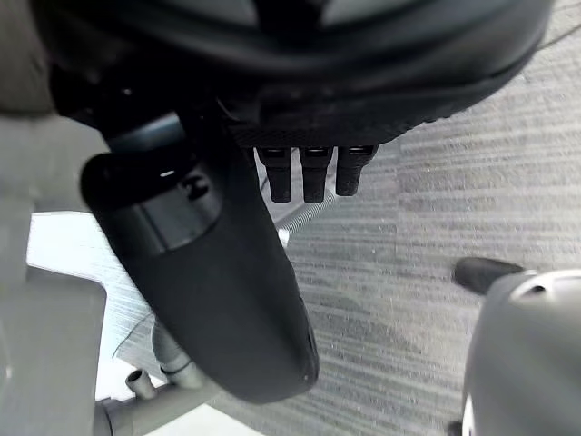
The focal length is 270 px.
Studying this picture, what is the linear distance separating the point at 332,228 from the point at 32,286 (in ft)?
1.968

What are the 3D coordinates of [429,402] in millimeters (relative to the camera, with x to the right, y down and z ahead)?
(269, 360, 549)

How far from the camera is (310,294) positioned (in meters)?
0.699

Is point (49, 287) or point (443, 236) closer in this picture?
point (49, 287)

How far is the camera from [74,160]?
10.0 cm

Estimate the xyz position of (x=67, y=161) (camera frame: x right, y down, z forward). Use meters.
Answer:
(-0.086, -0.023, 0.103)

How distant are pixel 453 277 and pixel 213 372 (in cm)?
58.5

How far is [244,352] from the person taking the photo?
0.061m

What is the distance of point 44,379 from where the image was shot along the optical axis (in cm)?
12.5

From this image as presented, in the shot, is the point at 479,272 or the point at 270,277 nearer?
the point at 270,277

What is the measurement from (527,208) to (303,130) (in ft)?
1.927

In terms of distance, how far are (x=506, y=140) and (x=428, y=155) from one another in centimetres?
13.4

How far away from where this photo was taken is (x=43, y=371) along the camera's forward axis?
0.405ft

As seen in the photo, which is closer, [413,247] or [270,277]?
[270,277]

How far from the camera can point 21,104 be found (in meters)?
0.104

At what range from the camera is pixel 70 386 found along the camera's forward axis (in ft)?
0.450

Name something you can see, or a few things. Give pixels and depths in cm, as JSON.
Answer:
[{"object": "floor", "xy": [472, 137], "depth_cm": 54.2}]

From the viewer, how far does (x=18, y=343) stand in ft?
0.372
